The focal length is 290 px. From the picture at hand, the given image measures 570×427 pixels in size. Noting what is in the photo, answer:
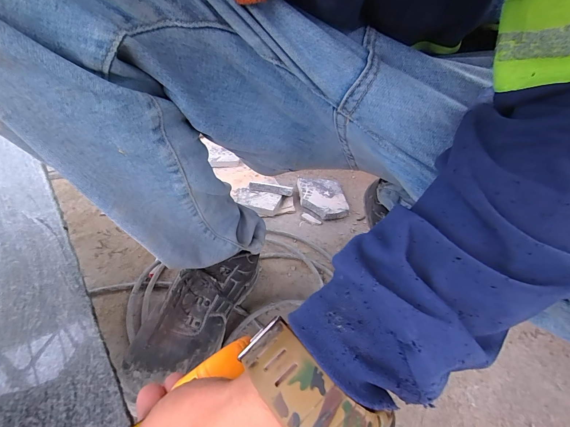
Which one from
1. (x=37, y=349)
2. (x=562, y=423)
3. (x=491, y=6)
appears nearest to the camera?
(x=491, y=6)

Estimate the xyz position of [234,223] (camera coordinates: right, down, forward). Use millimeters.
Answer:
(-66, 14, 381)

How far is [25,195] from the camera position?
1.225ft

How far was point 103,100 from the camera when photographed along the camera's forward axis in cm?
17.3

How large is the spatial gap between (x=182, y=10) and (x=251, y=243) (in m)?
0.277

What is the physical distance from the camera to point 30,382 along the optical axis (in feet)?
0.629

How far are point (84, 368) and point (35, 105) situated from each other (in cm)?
17.3

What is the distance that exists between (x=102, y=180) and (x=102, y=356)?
130 millimetres

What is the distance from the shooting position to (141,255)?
1.909ft

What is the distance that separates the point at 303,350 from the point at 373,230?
3.13 inches

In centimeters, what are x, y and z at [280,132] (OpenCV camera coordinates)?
(-0.4, -8.6, 30.8)

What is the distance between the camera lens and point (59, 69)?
15.2 centimetres

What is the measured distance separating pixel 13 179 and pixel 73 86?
352 millimetres

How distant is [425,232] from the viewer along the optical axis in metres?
0.126

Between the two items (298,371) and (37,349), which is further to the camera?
(37,349)

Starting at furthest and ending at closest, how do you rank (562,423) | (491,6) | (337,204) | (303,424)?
(337,204) > (562,423) > (491,6) > (303,424)

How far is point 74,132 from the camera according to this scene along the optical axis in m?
0.187

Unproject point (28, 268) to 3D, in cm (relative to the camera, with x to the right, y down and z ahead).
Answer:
(-24.1, 5.2, 27.3)

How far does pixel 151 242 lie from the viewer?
27.8 cm

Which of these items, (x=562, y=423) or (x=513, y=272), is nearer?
(x=513, y=272)

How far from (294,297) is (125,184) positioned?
35.8 cm

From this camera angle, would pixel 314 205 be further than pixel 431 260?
Yes

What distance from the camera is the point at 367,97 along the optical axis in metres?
0.202
